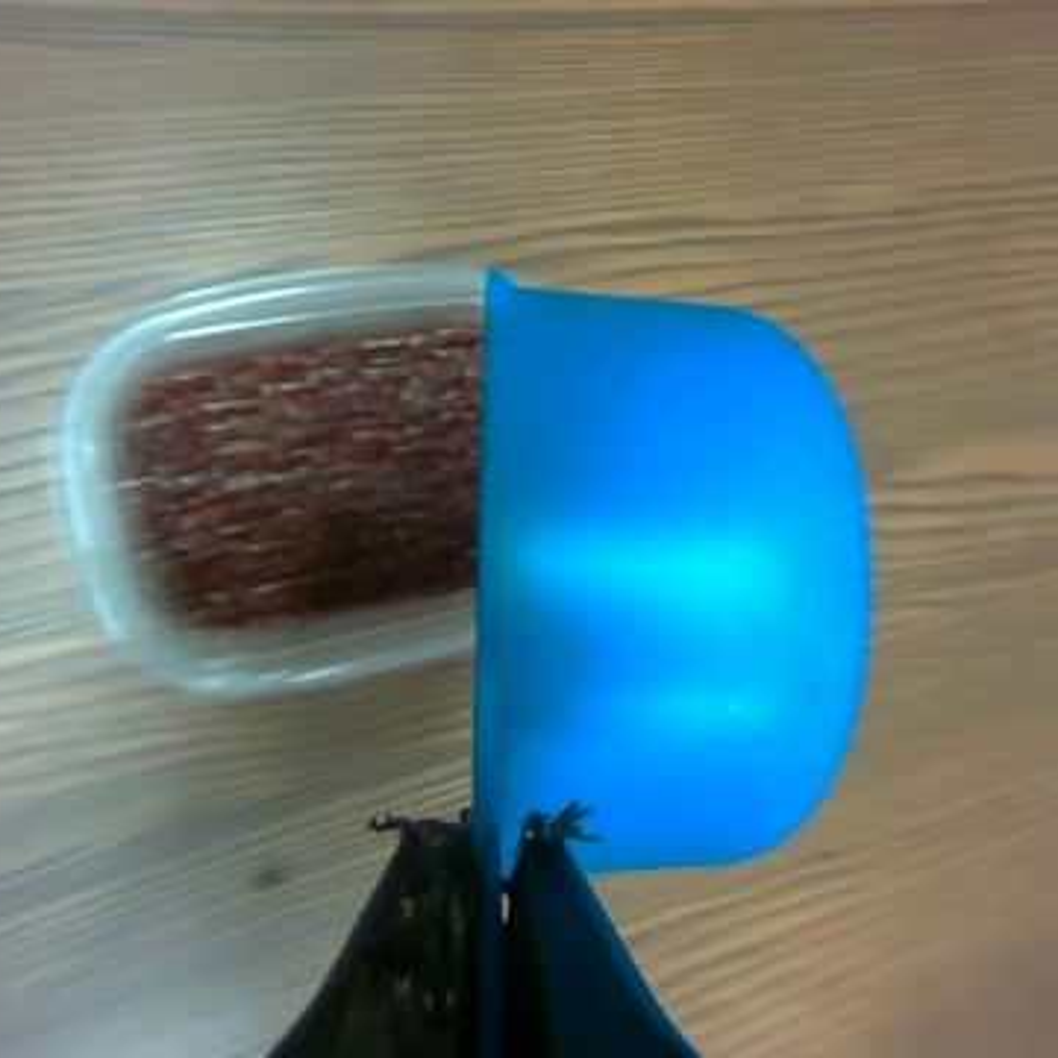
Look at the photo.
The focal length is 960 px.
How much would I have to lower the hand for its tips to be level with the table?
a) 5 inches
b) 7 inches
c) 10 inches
c) 10 inches
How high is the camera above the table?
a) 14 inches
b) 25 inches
a) 14 inches
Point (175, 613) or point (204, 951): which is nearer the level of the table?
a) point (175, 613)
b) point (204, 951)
b) point (204, 951)
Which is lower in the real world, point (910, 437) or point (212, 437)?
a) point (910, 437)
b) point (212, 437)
a) point (910, 437)
